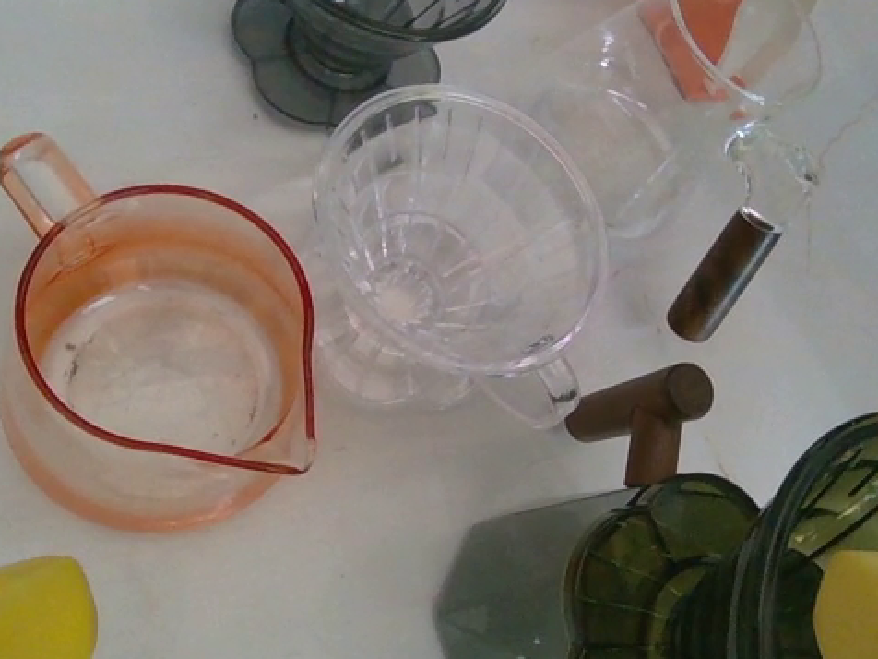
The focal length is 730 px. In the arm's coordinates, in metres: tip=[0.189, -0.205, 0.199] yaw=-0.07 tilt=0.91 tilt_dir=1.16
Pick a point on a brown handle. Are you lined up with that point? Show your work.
Brown handle: pixel (648, 407)
Where the gripper would land if lowered straight down: (245, 609)
Gap right in the picture ≈ 0.118 m
Gap up in the picture ≈ 0.063 m
Picture right, in the arm's axes = (cos(yaw), sin(yaw)) = (cos(-0.07), sin(-0.07)) = (0.998, -0.070)
Picture up, in the arm's axes = (-sin(yaw), cos(yaw)) = (0.070, 0.998)
Move = gap right · picture right + gap up · picture up = 0.118 · (0.998, -0.070) + 0.063 · (0.070, 0.998) = (0.122, 0.055) m
New position = tip + move = (0.189, -0.205) + (0.122, 0.055) = (0.311, -0.150) m
Distance to move = √(0.122² + 0.055²) = 0.134 m
Lined up (within 0.02 m)? 0.134 ≥ 0.02, so no
